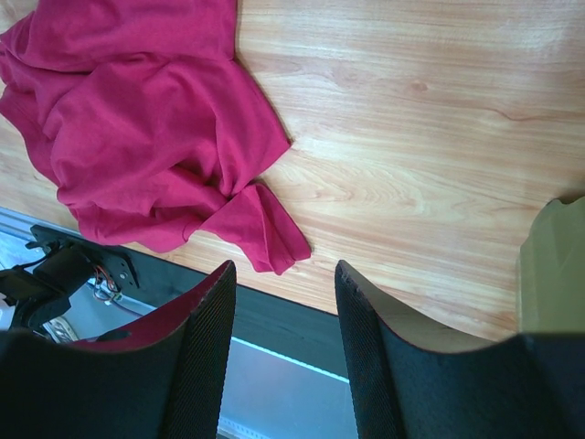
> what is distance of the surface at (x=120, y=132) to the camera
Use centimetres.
28.1
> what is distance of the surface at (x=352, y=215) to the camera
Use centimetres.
30.9
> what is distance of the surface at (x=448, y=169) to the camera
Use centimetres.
25.1
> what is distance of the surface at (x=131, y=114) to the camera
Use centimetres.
27.7
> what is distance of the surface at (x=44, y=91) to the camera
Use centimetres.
29.2
